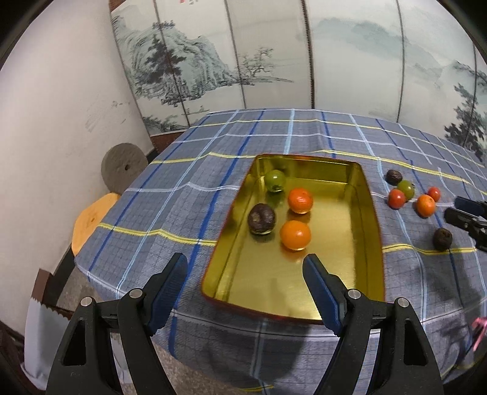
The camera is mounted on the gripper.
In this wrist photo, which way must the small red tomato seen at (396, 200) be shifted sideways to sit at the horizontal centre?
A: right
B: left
B
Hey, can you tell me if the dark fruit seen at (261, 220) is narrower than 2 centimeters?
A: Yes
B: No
B
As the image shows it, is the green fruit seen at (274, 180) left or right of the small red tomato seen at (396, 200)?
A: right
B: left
B
